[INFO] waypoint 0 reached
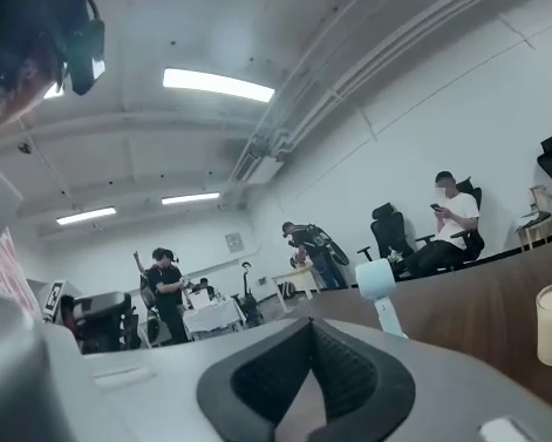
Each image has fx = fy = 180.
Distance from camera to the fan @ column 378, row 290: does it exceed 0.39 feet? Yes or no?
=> Yes.
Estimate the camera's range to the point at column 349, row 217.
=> 8.9 feet.
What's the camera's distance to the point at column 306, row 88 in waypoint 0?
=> 7.7 feet.
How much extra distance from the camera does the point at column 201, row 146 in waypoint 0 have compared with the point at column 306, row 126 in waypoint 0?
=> 2.3 feet.
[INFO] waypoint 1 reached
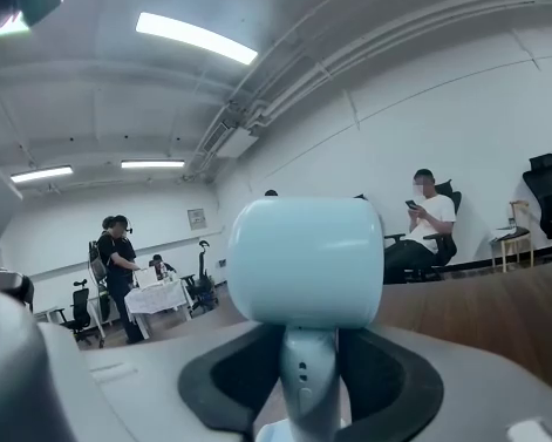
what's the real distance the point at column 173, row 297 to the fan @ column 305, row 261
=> 6.9 feet.
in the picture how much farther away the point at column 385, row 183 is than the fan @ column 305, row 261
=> 5.9 feet.
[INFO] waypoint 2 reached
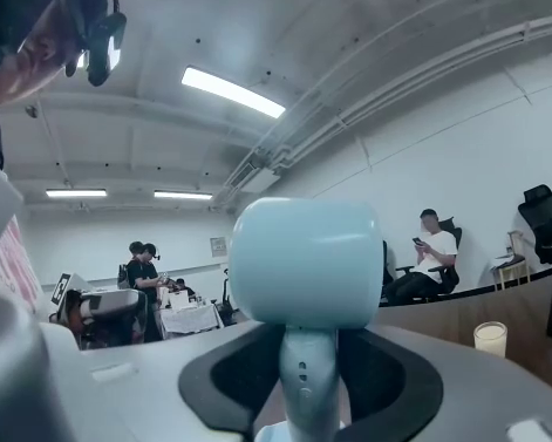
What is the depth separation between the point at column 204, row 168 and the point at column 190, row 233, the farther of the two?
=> 3.1 feet.
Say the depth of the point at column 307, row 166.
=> 11.2 feet.
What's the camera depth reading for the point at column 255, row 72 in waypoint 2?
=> 7.2 feet.
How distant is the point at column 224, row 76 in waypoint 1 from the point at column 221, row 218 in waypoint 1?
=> 12.2 feet.
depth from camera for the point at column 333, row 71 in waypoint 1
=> 5.7 feet.
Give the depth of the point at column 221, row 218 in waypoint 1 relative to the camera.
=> 17.4 feet.
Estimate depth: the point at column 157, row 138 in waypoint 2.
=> 9.1 feet.
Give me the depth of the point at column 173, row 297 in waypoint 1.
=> 5.6 feet.
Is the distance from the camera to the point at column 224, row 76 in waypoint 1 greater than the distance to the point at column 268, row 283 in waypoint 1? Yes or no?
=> Yes.
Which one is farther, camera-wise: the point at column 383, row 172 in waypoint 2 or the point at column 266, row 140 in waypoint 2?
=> The point at column 266, row 140 in waypoint 2.
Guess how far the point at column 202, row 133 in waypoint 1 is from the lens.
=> 11.7 feet.
